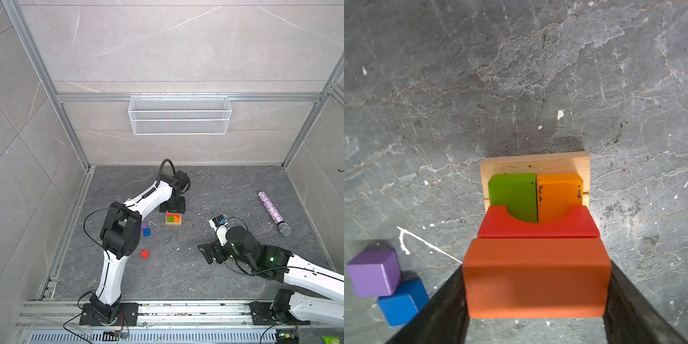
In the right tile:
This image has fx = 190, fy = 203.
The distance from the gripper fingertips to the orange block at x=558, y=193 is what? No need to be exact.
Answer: Estimated at 4 cm.
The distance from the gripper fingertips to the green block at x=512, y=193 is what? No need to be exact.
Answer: Estimated at 4 cm.
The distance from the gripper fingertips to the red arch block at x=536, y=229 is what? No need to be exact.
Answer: Estimated at 2 cm.
